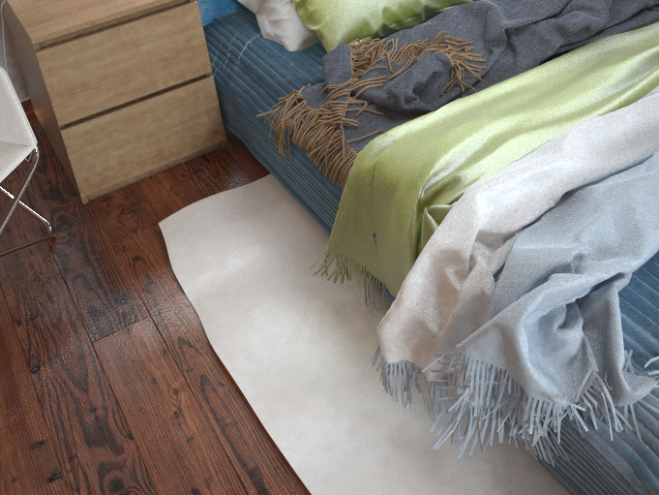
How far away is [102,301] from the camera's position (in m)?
2.07

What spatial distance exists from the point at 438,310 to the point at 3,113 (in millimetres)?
1160

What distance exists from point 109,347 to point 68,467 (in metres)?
0.29

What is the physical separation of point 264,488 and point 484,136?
2.52ft

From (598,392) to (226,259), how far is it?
39.7 inches

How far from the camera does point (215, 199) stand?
7.45 feet

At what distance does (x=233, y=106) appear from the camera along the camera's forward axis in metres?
2.34

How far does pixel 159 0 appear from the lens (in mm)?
2127

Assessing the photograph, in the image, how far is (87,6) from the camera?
7.03ft

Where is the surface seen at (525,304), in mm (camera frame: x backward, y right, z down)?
(-1333, 300, 85)

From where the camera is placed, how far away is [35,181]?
248 centimetres

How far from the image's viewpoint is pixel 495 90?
185 centimetres

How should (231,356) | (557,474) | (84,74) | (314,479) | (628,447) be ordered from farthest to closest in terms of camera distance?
1. (84,74)
2. (231,356)
3. (314,479)
4. (557,474)
5. (628,447)

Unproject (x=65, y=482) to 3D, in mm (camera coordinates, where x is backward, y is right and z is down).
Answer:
(-1716, -483, 417)

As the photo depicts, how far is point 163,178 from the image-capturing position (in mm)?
2417

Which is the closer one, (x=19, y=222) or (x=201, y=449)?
(x=201, y=449)

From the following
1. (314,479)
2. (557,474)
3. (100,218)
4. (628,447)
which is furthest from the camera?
(100,218)

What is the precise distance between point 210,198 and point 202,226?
107 millimetres

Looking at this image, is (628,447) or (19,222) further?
(19,222)

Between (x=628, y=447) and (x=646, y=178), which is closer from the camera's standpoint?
(x=628, y=447)

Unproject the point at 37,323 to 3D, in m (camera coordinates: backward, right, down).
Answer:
(-2.04, -0.66, 0.16)

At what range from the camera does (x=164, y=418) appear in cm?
179

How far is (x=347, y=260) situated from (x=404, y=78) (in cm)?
43
